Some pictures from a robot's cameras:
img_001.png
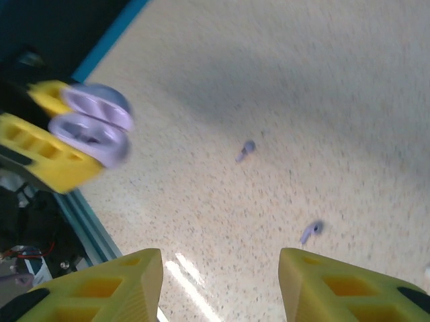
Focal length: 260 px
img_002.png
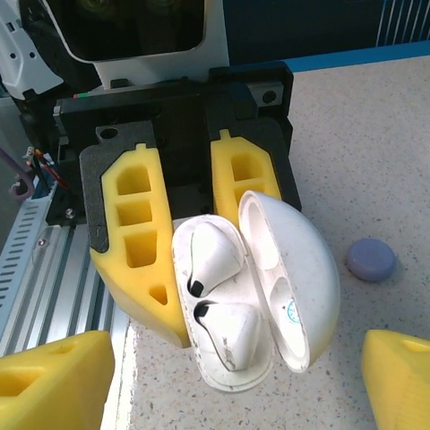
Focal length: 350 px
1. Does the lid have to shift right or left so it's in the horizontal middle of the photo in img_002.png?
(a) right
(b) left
b
